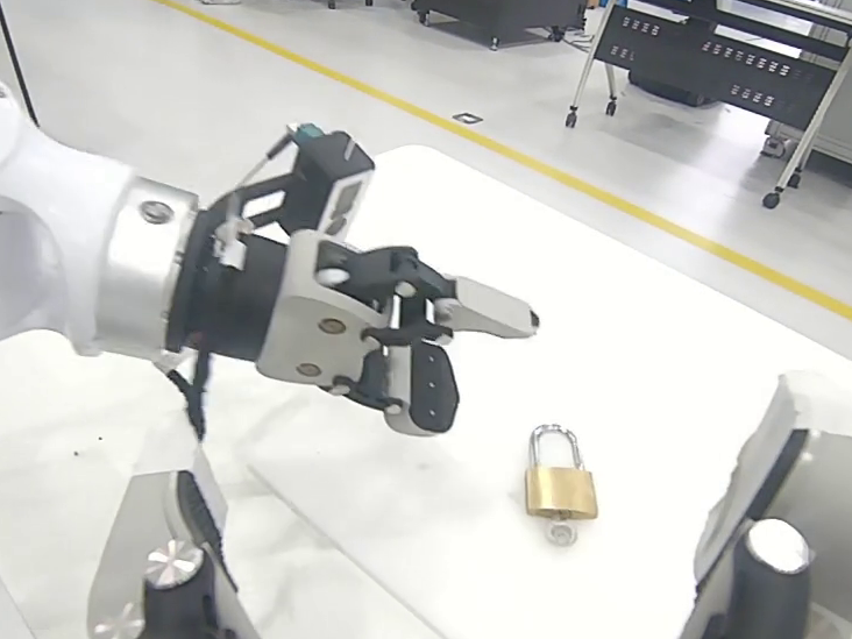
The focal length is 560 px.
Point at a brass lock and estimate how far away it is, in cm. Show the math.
Location: (561, 494)
Edge pixels: (525, 489), (592, 479)
Span in pixels = sqrt((592 - 525)^2 + (489 - 479)^2) = 68 px
Real span: about 4.6 cm
Depth = focal length * real span / span in pixels = 560 * 4.6 / 68 = 37.9 cm
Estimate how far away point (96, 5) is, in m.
3.413
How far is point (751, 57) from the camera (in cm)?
229.3
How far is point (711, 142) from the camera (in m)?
2.904
